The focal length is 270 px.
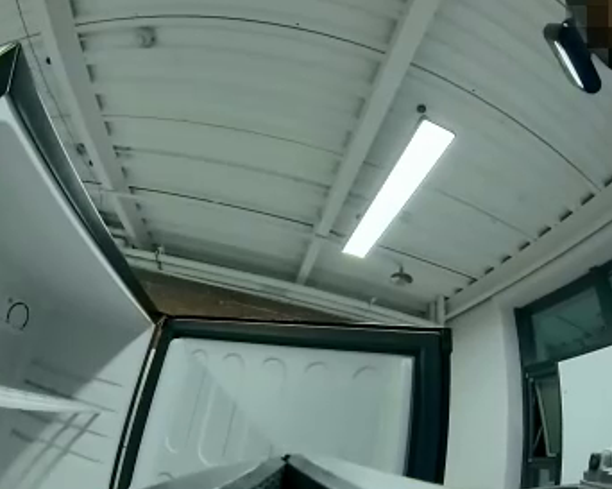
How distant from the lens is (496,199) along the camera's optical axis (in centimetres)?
198.1

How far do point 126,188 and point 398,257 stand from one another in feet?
9.047

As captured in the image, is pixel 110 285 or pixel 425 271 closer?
pixel 110 285

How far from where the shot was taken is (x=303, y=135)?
191.4cm

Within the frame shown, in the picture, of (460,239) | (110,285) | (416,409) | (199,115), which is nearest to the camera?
(416,409)

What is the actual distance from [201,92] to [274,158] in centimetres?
68.5

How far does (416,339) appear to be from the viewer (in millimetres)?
282

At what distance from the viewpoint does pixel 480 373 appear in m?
2.383

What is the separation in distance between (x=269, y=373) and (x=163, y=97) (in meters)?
2.089

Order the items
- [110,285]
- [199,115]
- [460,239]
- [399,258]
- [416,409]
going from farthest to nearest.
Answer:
[399,258] → [460,239] → [199,115] → [110,285] → [416,409]

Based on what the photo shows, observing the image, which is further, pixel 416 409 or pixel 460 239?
pixel 460 239

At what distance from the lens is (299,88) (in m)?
1.665

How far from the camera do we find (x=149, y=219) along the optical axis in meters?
2.775

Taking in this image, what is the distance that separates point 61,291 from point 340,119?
5.951 ft

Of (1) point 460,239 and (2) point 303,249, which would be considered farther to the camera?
(2) point 303,249

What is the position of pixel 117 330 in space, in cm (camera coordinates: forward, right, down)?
(35.7, -30.1, 12.1)

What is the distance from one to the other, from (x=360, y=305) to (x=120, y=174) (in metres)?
2.723

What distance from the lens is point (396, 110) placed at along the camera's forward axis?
1671 millimetres

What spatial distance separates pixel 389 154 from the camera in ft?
6.314

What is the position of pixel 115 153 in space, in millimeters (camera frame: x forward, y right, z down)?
(2104, -1603, -887)

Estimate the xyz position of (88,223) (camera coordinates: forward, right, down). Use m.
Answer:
(0.201, -0.186, -0.030)

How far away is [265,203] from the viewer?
2453 millimetres

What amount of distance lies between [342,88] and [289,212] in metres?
1.150
